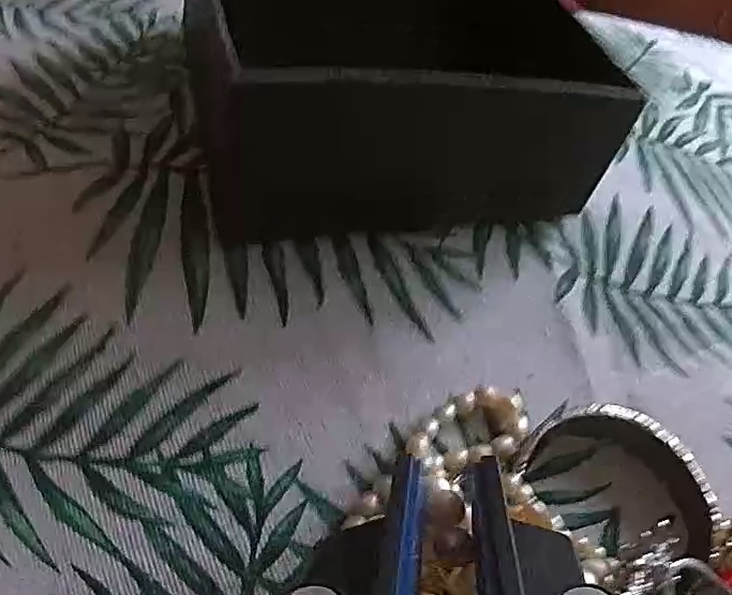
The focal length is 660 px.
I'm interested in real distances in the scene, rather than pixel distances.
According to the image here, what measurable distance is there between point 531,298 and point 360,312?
0.055 metres

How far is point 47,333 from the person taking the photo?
155mm

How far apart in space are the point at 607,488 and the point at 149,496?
11.5 cm

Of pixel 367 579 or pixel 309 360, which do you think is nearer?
pixel 367 579

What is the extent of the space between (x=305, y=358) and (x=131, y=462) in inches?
2.04

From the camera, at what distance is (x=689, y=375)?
192 millimetres

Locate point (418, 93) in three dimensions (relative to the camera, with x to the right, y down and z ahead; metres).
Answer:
(0.012, -0.050, 0.156)

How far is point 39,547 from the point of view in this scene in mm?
123

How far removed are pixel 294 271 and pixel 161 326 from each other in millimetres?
41

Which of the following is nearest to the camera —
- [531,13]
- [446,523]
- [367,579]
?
[367,579]

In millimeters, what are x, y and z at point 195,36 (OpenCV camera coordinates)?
(-58, -85, 201)

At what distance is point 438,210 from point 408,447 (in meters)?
0.076

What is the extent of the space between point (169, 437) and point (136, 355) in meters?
0.024

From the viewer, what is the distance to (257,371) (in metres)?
0.162

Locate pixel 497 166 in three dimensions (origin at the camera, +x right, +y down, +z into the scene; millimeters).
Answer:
(38, -39, 189)

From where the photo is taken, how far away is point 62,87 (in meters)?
0.214

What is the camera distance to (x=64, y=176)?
188mm

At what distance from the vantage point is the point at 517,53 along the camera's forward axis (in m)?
0.235

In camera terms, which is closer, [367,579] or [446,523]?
[367,579]

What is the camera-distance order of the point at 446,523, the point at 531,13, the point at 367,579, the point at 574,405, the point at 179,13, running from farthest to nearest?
the point at 179,13 → the point at 531,13 → the point at 574,405 → the point at 446,523 → the point at 367,579

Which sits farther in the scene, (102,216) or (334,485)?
(102,216)

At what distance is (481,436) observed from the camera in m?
0.161

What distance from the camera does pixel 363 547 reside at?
9.5cm
